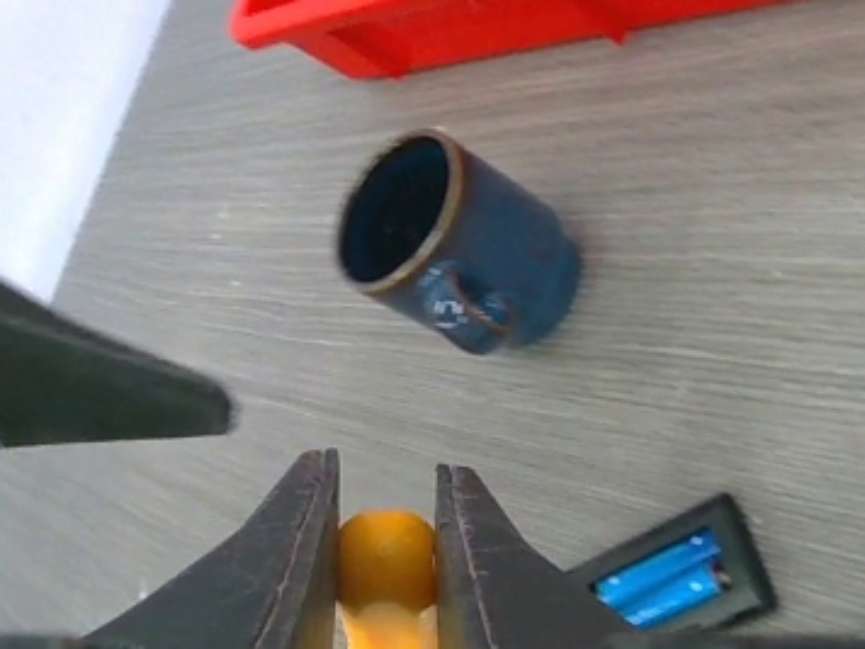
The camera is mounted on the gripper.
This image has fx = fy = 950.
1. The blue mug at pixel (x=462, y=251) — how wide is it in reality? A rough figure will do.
61 mm
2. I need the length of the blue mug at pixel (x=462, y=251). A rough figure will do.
93 mm
